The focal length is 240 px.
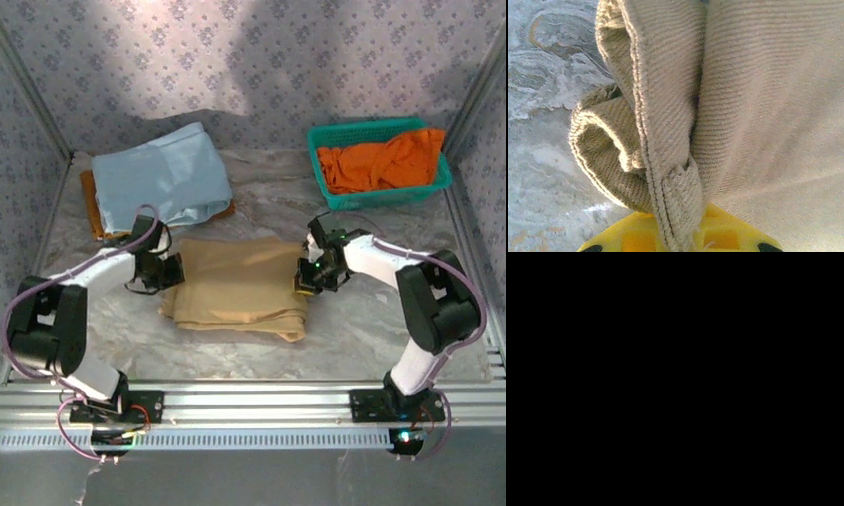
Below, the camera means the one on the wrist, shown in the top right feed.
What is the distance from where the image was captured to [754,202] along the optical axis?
12.5 cm

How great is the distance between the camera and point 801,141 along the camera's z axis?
122 mm

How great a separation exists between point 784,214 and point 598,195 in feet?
0.336

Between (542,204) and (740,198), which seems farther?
(740,198)

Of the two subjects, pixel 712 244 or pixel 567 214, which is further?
pixel 567 214

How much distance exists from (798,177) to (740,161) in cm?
4.4

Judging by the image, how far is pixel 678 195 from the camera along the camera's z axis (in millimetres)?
65

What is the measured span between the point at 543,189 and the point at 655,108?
0.204 feet

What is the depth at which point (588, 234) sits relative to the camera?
0.104 m

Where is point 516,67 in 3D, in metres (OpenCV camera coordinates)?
(-0.055, -0.020, 0.080)

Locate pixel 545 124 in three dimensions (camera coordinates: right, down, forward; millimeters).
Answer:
(-49, 0, 87)

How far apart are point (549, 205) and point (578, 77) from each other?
5.3 cm

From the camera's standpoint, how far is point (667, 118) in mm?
67

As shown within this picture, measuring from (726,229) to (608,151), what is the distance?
46 mm

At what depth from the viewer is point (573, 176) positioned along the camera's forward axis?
0.095 metres

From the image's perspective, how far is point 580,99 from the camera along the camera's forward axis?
0.090 m

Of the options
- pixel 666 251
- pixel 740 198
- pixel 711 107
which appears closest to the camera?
pixel 666 251

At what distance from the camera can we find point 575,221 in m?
0.100

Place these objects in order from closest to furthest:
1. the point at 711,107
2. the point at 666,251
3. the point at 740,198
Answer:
the point at 666,251, the point at 711,107, the point at 740,198

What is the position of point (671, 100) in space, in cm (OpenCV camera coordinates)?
(-0.1, -0.7, 6.9)

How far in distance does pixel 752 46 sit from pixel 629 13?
4.3 centimetres

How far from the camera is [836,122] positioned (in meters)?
0.126

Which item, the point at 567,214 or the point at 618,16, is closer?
the point at 618,16
